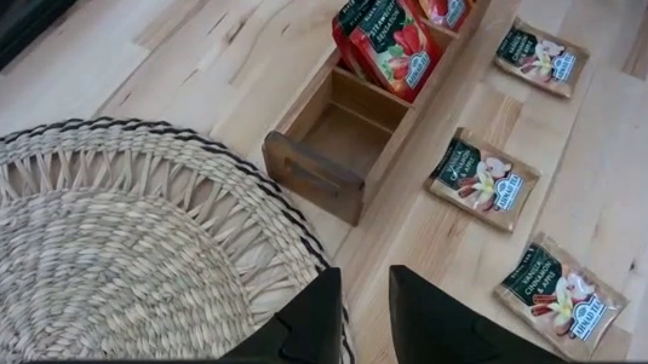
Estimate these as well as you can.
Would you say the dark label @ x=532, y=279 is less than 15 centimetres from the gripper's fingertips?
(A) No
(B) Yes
A
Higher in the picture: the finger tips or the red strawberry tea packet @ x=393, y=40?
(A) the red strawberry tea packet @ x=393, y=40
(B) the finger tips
A
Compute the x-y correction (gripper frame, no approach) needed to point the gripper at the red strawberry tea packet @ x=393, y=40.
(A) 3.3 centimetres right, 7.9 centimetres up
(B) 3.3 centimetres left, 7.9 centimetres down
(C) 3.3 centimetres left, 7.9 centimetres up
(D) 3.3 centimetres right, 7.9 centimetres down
A
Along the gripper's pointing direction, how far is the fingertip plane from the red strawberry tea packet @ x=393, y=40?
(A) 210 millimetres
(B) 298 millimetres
A
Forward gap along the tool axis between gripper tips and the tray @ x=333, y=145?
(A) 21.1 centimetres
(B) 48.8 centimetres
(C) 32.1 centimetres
A
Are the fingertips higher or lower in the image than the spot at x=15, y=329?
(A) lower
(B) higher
B
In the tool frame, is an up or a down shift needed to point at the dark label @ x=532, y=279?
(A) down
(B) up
A
